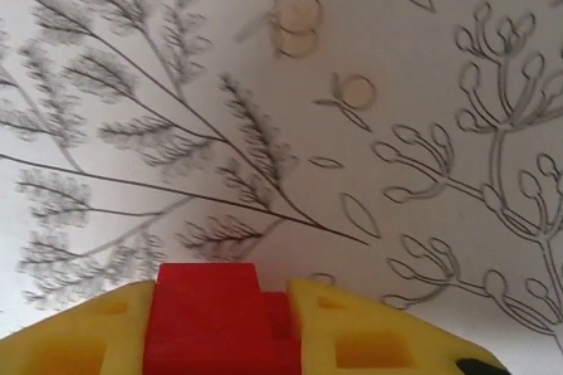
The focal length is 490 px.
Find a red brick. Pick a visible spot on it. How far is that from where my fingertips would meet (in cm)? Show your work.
Where the fingertips would meet: at (219, 306), depth ≈ 9.3 cm
Red brick: at (210, 334), depth ≈ 7.3 cm
Forward = object depth − fingertip depth = 7.3 − 9.3 = -2.0 cm
Right of the fingertips ≈ -0.2 cm
Down from the fingertips ≈ -0.3 cm
Distance = √(forward² + right² + down²) = √((-2.0)² + (-0.2)² + (-0.3)²) = 2.0 cm
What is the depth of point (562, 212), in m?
0.09
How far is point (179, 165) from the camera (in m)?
0.11
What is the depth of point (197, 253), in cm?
11.1
